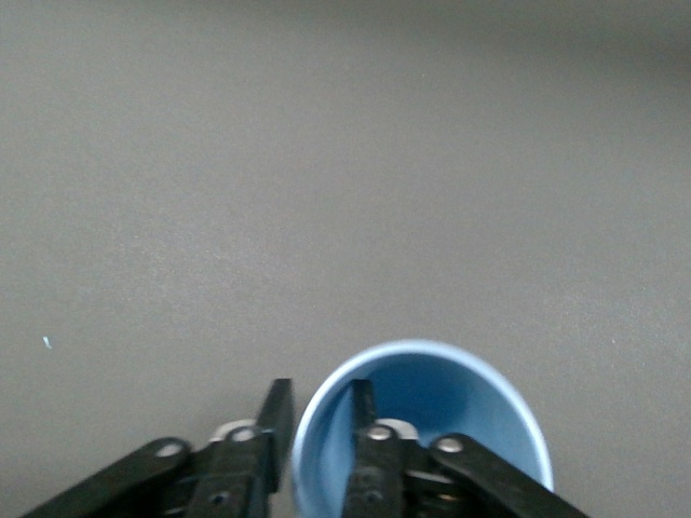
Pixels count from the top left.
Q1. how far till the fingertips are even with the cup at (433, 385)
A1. The cup at (433, 385) is 2.4 cm ahead.

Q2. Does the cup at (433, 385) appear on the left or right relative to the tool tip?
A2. I'm going with right.

